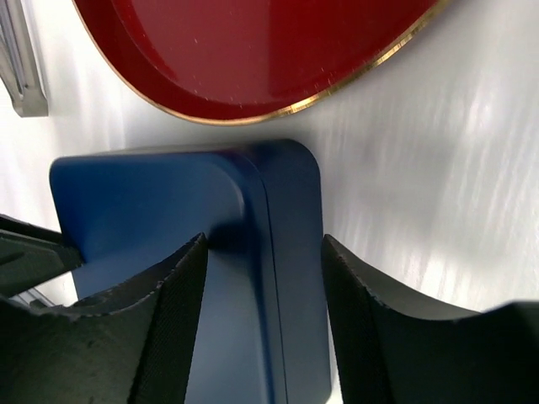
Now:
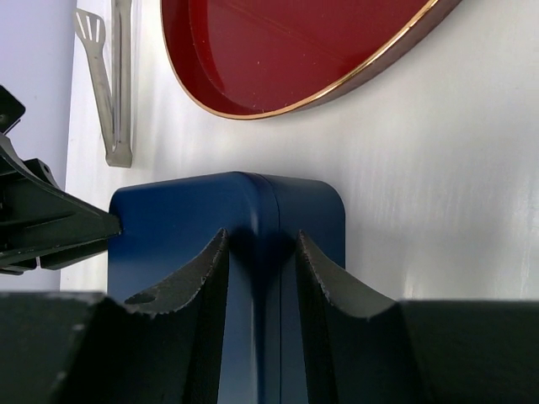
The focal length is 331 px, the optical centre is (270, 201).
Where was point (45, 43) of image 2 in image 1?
out of view
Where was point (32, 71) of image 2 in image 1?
out of view
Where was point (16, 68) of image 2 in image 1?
out of view
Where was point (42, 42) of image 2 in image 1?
out of view
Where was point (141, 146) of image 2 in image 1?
[60, 97]
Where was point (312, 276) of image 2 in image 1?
on the gripper
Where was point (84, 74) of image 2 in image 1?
out of view
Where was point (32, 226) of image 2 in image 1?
out of view
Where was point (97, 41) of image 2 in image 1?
out of view
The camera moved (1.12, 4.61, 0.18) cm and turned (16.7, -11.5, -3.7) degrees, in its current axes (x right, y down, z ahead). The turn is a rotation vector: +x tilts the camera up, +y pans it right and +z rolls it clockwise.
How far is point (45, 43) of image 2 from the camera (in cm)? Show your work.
Same point in image 1: out of view, so can't triangulate
Depth ≈ 60.6 cm
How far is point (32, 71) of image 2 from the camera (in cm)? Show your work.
Same point in image 1: out of view, so can't triangulate
Depth ≈ 59.8 cm
